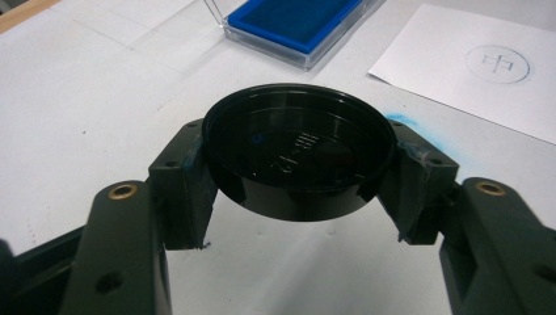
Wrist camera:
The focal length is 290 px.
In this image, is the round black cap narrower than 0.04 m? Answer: No
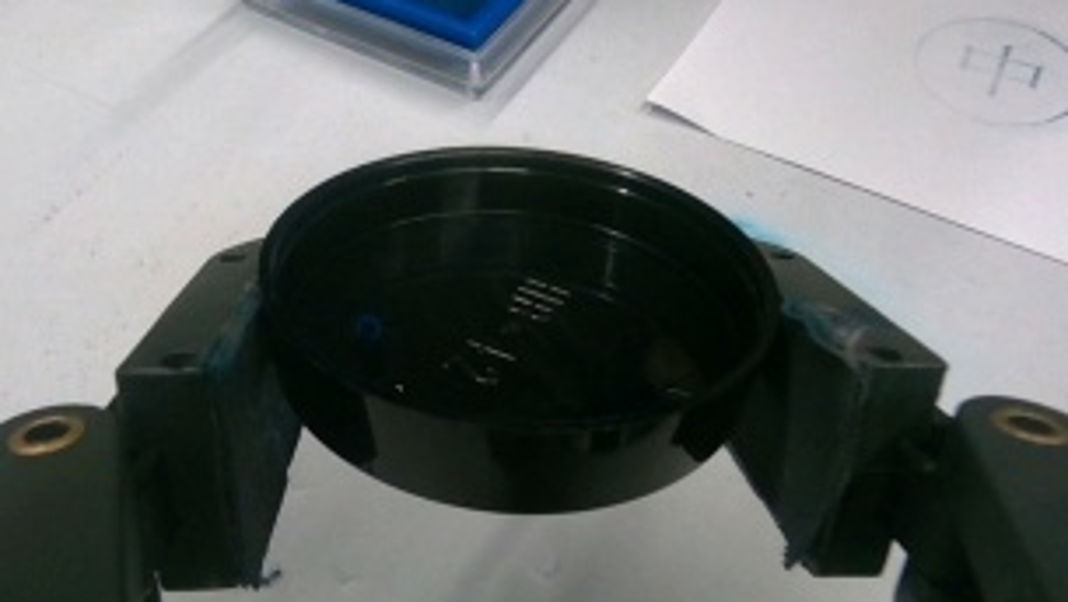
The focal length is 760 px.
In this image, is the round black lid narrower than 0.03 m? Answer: No
